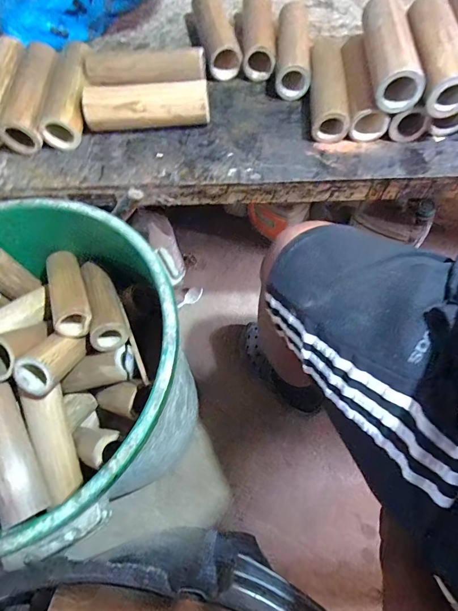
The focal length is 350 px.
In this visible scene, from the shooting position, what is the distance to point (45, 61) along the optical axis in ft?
1.790

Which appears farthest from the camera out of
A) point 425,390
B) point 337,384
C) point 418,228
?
point 418,228

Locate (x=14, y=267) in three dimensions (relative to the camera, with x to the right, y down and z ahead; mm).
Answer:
(-351, -63, 579)

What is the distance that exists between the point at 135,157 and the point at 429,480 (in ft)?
1.761

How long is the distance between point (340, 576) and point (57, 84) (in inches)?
41.31

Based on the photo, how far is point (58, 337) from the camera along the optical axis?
0.495m

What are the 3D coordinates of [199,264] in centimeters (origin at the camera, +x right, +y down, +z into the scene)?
(-8.9, -12.1, 105.9)

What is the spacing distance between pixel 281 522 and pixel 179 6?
1094 mm

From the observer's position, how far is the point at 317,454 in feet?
2.734

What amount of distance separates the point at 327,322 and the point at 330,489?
0.578 m

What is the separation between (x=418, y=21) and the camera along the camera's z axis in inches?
19.07

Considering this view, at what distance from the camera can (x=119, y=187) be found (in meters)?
0.515

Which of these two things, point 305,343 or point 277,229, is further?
point 277,229

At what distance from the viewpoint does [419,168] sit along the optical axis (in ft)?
1.636

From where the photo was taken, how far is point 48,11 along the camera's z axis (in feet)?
1.879

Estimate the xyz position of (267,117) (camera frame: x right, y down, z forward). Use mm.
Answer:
(60, -294, 552)

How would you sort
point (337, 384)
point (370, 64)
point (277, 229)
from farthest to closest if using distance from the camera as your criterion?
1. point (277, 229)
2. point (370, 64)
3. point (337, 384)

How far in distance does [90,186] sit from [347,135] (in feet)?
1.250

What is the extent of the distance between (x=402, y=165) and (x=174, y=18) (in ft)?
1.706

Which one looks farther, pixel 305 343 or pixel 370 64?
pixel 370 64

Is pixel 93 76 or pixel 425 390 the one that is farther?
pixel 93 76

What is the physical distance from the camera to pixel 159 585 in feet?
1.042

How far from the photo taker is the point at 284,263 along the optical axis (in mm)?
452
